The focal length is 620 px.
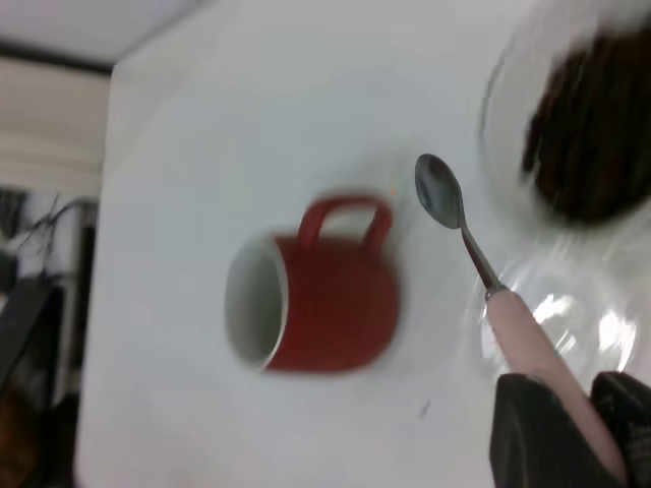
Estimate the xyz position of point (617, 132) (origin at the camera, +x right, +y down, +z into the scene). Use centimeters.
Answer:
(11.1, -4.4, 23.3)

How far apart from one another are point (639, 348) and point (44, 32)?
79.0 centimetres

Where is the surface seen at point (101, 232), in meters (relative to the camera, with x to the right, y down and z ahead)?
(-0.314, -0.025, 0.893)

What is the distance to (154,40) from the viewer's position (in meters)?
0.764

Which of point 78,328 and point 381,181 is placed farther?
point 78,328

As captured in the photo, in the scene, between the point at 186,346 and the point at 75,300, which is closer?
the point at 186,346

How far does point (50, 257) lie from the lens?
140.1 centimetres

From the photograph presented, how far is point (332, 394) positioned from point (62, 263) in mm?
1045

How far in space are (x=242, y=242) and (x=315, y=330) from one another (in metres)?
0.226

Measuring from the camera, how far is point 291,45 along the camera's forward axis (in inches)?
20.14

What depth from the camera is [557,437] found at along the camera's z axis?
0.099 m

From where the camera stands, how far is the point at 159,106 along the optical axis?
0.743m

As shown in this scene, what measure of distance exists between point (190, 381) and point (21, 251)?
1.195 m

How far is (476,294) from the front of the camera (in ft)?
1.131

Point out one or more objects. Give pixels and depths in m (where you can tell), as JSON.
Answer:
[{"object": "pink spoon", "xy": [488, 286]}, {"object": "cup lid", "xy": [610, 325], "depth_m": 0.284}, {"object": "coffee cup", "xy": [595, 122], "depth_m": 0.240}]

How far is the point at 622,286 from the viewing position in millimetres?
281

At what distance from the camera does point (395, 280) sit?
15.62 inches
